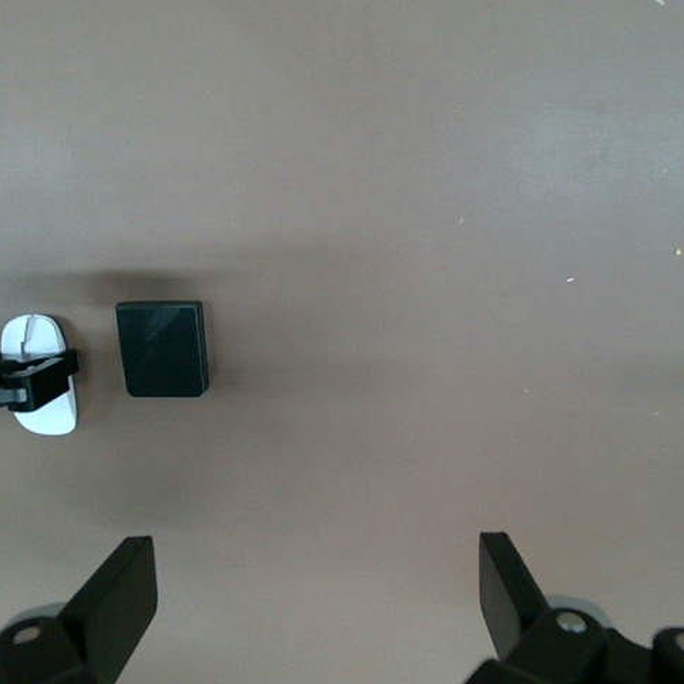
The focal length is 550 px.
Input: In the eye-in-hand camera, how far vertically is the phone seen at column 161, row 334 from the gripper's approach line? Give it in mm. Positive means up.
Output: 33
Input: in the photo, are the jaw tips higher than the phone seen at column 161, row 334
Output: no
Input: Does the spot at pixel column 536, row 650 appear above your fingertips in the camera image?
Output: no
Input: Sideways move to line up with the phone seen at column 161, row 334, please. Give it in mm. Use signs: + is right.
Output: -149
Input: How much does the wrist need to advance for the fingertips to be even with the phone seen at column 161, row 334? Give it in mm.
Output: 310
